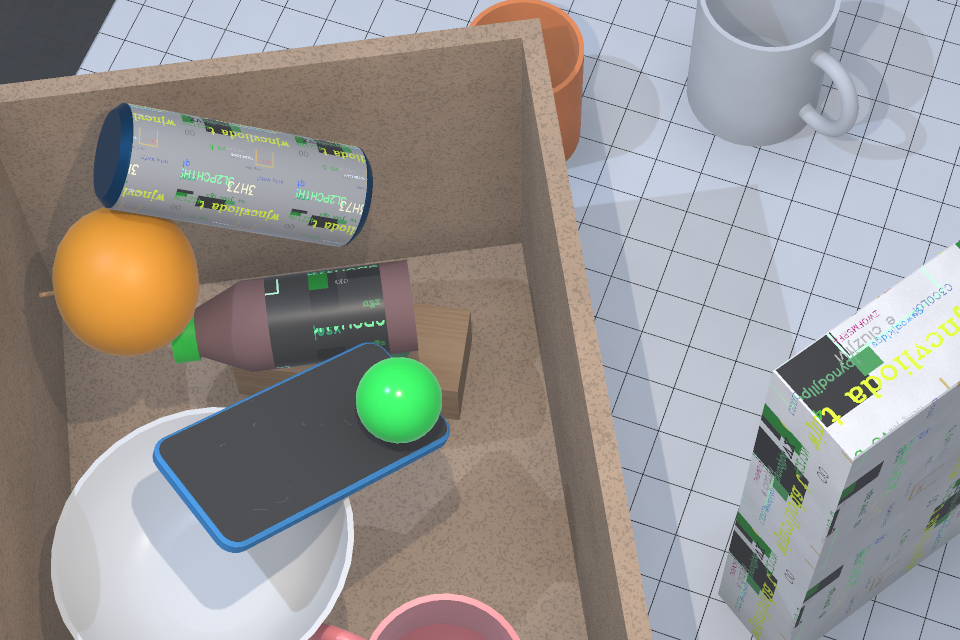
Please report the distance between the lens and the phone @ column 284, row 453. Give it in centimeters.
Answer: 103.8 centimetres
Looking at this photo, what's the depth of the can @ column 231, row 176? Give it in centimeters.
Answer: 105.2 centimetres
Now find how far the can @ column 231, row 176 is from the bowl @ column 173, row 566. Give it in centimeters.
Answer: 20.0 centimetres
Estimate the distance that separates the ball @ column 399, row 400 and point column 138, row 81. Give it in centimeters.
Answer: 21.5 centimetres
Depth to the bowl @ column 173, row 566, please. Give it in centimeters.
Answer: 107.7 centimetres
